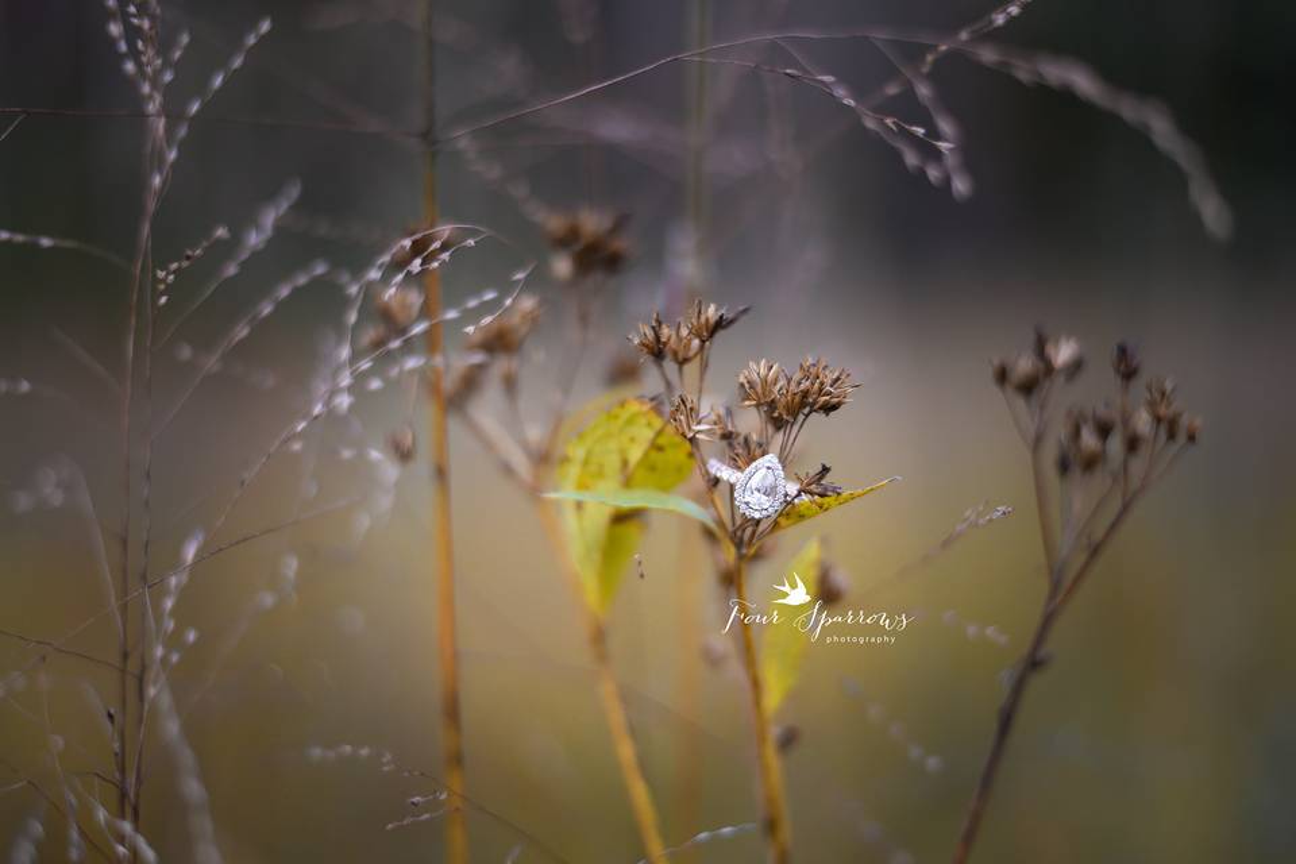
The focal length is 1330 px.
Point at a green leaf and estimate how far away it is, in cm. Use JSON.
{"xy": [614, 471], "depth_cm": 32.7}
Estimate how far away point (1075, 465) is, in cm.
33.7
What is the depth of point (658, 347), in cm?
29.1
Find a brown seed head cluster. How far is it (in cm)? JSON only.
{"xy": [1103, 420], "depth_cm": 32.8}
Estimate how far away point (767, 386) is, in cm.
29.0
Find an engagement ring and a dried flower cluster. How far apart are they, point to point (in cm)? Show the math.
Engagement ring: pixel (758, 486), depth ≈ 28.0 cm
Dried flower cluster: pixel (720, 421), depth ≈ 29.3 cm
Offset across the image ≈ 1.5 cm
Depth offset = 29.3 − 28.0 = 1.3 cm
Distance = √(offset across the image² + depth offset²) = √(1.5² + 1.3²) = 2.0 cm
